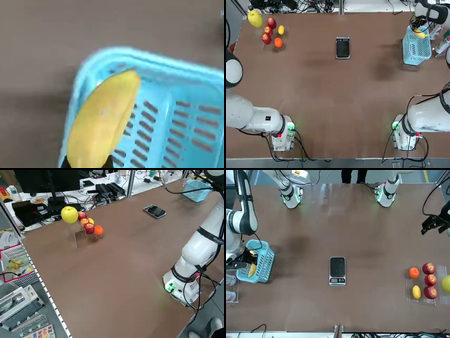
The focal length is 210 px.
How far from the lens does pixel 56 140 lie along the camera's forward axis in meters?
0.354

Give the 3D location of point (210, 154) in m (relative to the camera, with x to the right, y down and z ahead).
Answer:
(0.126, 0.090, 0.266)

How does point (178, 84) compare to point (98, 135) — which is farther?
point (178, 84)

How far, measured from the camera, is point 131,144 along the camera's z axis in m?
0.375

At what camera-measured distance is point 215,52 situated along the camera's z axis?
0.402 m

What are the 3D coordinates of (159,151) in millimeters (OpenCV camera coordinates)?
(87, 125, 377)

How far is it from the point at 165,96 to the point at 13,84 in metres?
0.268

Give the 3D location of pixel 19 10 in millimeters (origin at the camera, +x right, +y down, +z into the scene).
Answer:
(-155, -123, 342)

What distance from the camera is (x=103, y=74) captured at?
267mm

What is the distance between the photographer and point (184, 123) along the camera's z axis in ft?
1.094

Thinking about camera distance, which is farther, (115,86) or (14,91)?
(14,91)

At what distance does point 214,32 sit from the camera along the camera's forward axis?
0.401 m

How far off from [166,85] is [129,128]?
0.102 m

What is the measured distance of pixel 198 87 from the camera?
11.09 inches

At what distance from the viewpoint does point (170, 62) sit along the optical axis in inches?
8.89

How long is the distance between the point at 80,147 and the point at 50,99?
0.786ft

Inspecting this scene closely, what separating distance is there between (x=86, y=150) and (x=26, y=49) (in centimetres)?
27.2

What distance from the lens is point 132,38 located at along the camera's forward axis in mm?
375

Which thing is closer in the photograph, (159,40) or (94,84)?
(94,84)

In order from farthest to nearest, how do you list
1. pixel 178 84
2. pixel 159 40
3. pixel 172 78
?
pixel 159 40, pixel 178 84, pixel 172 78

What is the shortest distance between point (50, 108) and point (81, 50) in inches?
4.53

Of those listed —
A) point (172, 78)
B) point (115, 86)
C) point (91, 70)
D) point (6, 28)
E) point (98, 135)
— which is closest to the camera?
point (98, 135)

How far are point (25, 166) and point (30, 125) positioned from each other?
0.239 feet
